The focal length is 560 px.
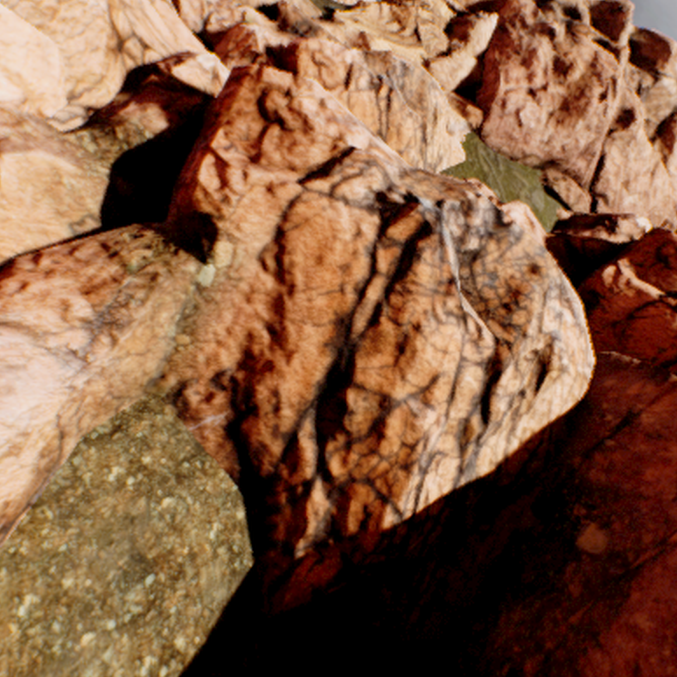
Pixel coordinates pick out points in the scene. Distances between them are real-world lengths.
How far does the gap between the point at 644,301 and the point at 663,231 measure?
372 centimetres

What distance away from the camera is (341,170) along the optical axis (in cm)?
1290

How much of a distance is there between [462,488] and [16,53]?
13.2m

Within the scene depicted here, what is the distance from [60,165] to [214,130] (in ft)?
10.7

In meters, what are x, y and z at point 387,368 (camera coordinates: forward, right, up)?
(11.72, 1.10, -0.62)

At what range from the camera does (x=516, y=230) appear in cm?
1362

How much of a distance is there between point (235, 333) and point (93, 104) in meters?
6.95

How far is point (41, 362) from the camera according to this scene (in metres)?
10.1

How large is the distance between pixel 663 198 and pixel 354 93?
17957mm

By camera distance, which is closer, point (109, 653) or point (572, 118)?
point (109, 653)

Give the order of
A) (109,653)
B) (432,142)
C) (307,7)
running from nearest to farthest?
(109,653) → (432,142) → (307,7)

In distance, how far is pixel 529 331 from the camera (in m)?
12.7

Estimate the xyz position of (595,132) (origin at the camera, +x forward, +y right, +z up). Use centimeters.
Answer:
(2309, 1129, 903)

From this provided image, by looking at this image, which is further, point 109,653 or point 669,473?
point 669,473

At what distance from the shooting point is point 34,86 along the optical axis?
1296 cm

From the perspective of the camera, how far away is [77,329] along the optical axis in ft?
34.3

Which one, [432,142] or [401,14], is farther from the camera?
[401,14]

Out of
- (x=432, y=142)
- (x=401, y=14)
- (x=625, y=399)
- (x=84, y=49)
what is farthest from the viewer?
(x=401, y=14)

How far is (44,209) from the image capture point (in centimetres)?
1214

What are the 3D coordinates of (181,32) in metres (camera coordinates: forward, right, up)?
(17.81, -4.57, 9.23)

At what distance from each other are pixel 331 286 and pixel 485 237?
429cm

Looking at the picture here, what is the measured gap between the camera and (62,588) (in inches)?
377

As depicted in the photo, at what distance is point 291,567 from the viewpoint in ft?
37.0
